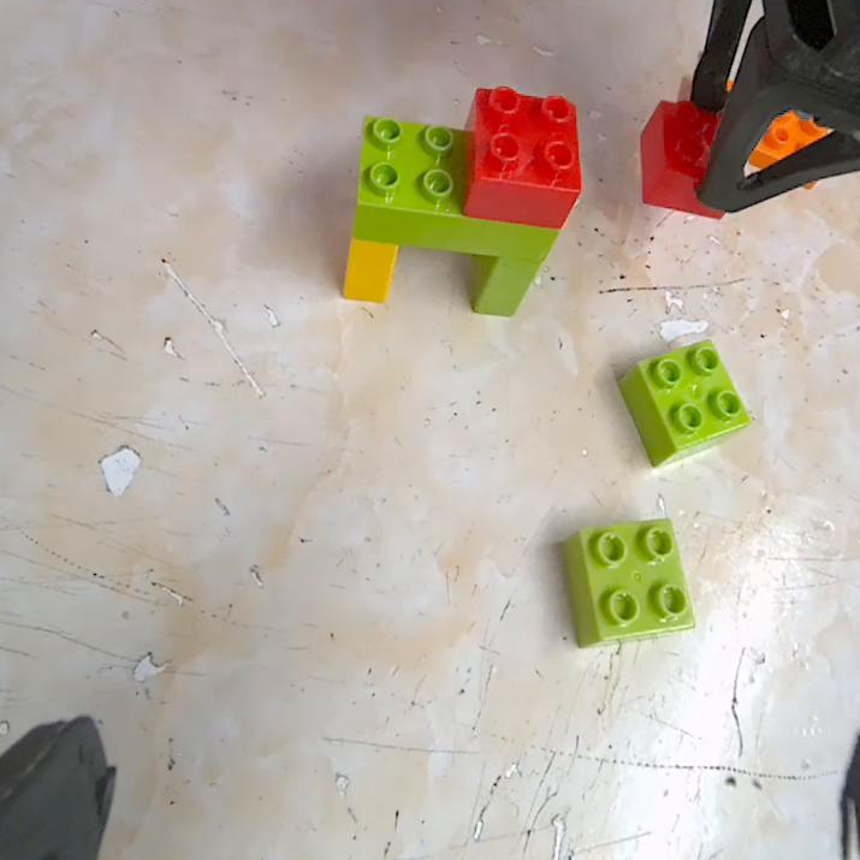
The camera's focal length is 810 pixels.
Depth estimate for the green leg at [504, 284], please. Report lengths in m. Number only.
0.280
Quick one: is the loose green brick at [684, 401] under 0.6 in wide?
no
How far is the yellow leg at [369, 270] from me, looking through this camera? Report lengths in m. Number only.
0.274
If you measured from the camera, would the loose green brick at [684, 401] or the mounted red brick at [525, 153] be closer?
mounted red brick
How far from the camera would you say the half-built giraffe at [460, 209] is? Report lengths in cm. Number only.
24.6
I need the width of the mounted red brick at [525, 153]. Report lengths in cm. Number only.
3.3
